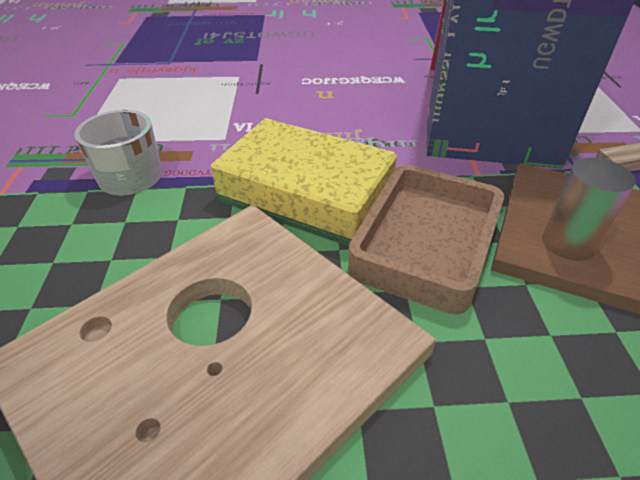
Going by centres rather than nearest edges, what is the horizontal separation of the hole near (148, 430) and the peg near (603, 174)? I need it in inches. 9.8
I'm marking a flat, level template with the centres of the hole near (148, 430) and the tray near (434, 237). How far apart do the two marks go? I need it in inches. 7.4
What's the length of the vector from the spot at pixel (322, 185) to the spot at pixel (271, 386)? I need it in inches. 5.1
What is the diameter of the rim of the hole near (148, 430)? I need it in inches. 0.4
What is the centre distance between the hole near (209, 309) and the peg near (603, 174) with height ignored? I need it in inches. 8.4
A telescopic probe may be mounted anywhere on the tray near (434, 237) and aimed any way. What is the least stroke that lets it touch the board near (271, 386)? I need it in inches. 0.3
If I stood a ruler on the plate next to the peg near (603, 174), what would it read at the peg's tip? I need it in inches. 2.0
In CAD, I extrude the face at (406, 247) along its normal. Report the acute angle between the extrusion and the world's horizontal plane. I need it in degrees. 90
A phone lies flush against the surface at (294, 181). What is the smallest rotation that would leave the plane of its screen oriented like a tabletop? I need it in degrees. 0
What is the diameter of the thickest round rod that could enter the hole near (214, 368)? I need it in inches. 0.3
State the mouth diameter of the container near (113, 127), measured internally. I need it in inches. 1.7
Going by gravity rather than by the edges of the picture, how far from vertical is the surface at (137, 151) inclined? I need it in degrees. 2
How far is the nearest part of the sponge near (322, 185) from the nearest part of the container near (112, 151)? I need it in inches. 2.0
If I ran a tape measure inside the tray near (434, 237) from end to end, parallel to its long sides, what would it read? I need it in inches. 3.4
